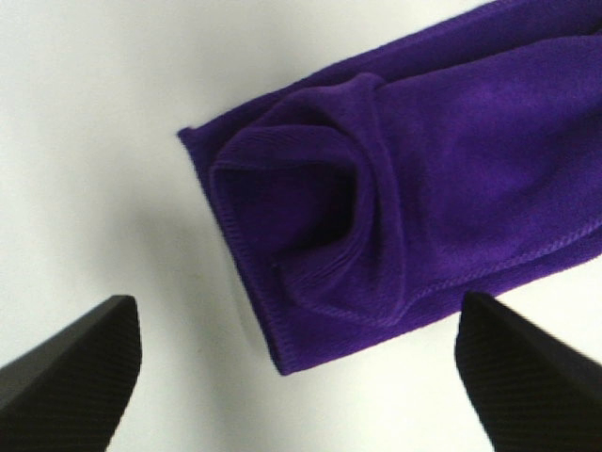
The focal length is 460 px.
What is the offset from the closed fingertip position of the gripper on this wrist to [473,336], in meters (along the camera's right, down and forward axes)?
(0.040, -0.001, -0.013)

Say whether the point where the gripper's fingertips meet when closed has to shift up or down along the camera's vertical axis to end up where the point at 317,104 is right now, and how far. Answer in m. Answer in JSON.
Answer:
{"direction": "up", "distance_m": 0.072}

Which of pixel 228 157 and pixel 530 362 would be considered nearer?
pixel 530 362

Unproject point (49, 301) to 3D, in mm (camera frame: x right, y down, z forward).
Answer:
(-99, 38, 186)

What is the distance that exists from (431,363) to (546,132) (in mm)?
111

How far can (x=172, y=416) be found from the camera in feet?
0.644

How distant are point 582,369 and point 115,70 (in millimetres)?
179

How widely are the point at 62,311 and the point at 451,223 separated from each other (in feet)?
0.529

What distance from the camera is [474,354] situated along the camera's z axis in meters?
0.108

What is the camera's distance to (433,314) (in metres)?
0.202

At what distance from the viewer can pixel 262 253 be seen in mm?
191

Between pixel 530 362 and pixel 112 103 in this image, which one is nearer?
pixel 530 362

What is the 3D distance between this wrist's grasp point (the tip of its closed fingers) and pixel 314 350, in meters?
0.083

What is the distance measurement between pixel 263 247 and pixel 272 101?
0.060 m

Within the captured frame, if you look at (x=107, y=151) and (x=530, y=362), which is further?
(x=107, y=151)

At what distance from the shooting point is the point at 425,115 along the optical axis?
185mm

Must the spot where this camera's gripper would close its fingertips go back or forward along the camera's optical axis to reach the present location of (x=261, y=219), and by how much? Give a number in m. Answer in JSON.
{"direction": "forward", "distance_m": 0.069}

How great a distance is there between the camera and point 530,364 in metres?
0.087

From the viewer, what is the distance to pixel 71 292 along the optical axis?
0.615ft

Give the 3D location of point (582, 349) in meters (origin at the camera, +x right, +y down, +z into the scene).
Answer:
(0.132, 0.067, 0.219)

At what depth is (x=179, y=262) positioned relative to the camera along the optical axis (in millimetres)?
192

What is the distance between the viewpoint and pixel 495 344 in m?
0.099

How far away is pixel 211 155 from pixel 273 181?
0.089 ft

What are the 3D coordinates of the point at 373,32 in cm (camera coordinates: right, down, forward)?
(3.1, -7.3, 19.7)

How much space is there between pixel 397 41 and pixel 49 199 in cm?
15.5
